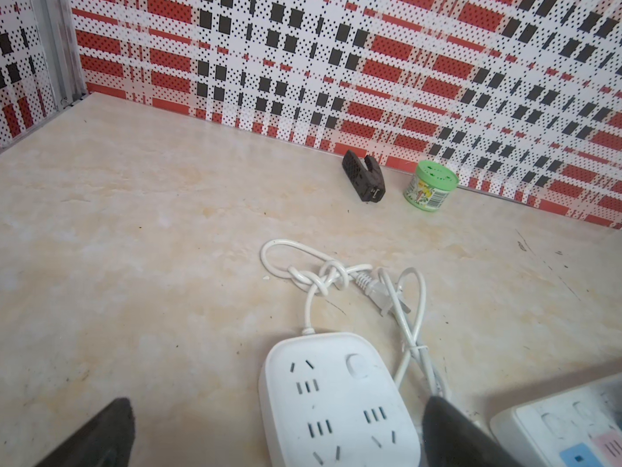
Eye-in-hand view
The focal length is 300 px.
Input: Which way must the camera pan, left or right, for the green round tub at (431,188) to leave the frame without ever passing the middle?
a. left
b. right
Output: a
Input: Suppose both were swapped for identical balls at the same spots. Which ball would appear tinier, the white socket block at (337,425) or the black clip?
a. the black clip
b. the white socket block
Output: a
Input: If a loop walks image rows from top to bottom, which of the black clip or the white socket block at (337,425) does it hit last?
a. the black clip
b. the white socket block
Output: b
